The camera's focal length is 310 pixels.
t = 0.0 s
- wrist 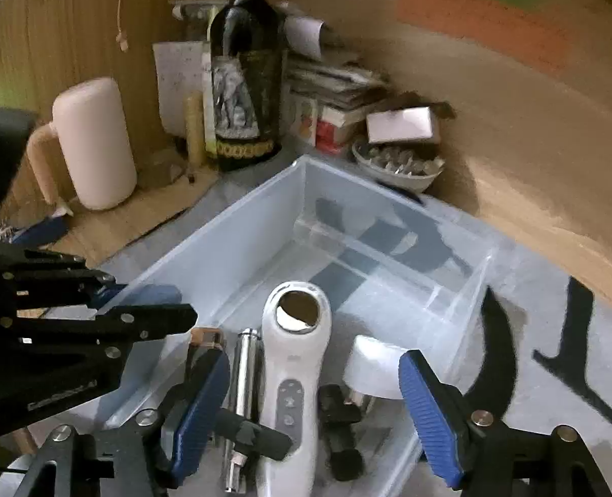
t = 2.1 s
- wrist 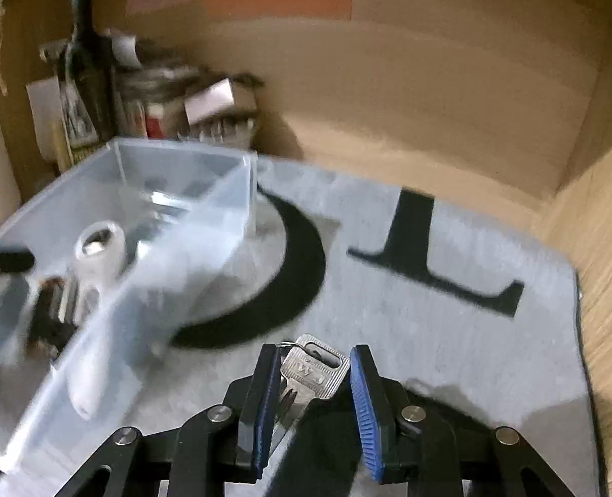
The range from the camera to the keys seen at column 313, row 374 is 13.7 centimeters.
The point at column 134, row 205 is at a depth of 29.5 centimeters.
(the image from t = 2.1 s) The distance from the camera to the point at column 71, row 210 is 22.6 centimeters.
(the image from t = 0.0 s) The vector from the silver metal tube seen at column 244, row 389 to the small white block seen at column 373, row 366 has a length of 7.5 centimeters.
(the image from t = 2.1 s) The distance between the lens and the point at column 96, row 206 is 25.8 centimeters.
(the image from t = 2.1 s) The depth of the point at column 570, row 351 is 19.1 centimeters.
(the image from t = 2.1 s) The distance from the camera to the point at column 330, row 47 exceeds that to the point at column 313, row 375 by 19.8 centimeters.
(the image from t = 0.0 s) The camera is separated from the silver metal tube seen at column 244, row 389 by 16.5 centimeters.
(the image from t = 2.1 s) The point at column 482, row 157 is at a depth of 34.6 centimeters.
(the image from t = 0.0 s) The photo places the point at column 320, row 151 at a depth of 34.3 centimeters.
